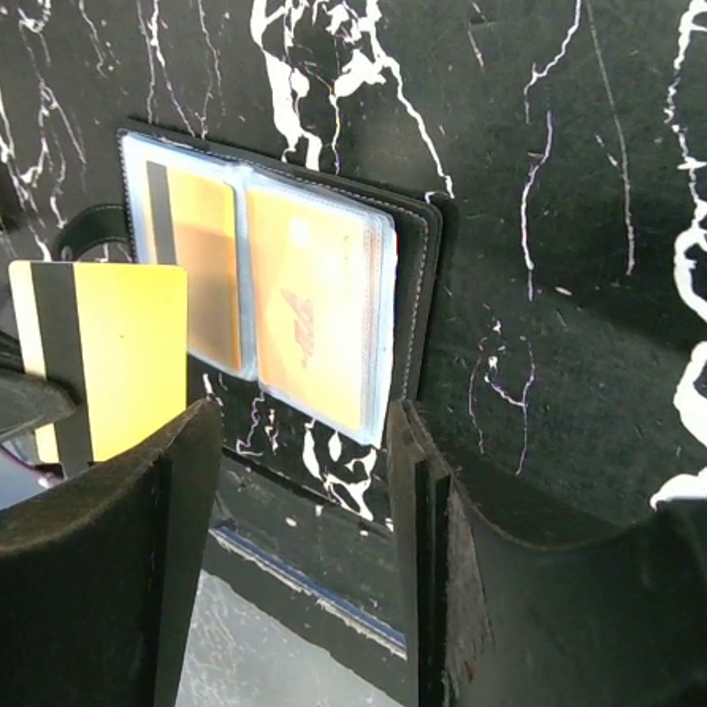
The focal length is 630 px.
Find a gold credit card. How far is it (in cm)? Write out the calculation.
Position in the image: (102, 325)
Opposite edges: (24, 367), (186, 367)
Size in pixels = 186 − 24 = 162 px
Actual size ≈ 5.4 cm
Distance from the camera = focal length × actual size / size in pixels = 630 × 5.4 / 162 = 21.0 cm
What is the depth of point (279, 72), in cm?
20.7
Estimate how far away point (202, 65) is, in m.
0.227
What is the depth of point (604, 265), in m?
0.170
